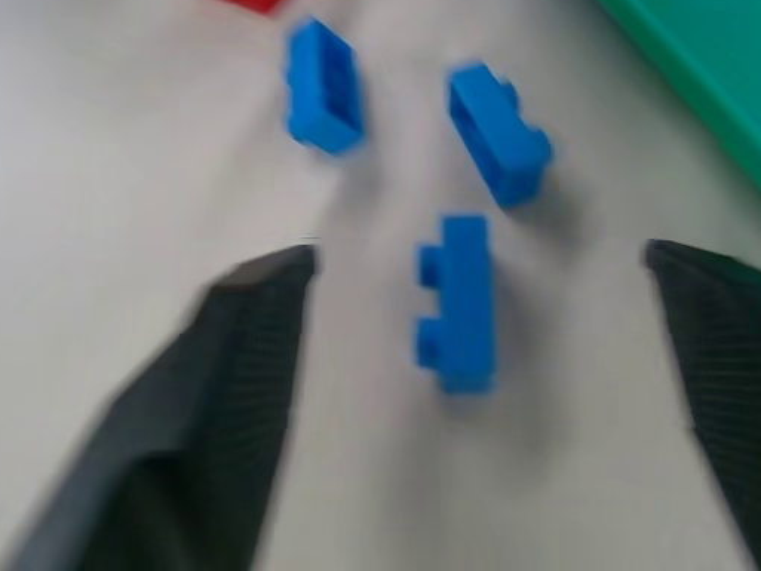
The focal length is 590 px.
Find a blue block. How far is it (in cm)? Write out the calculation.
Position in the image: (456, 344)
Edge pixels: (456, 217), (456, 393)
Size in the image = 393 - 217 = 176 px
True size: about 3.2 cm
Distance = focal length * true size / size in the image = 590 * 3.2 / 176 = 10.7 cm
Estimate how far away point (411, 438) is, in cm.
10.6
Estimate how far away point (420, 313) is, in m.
0.118
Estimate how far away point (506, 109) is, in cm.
12.8
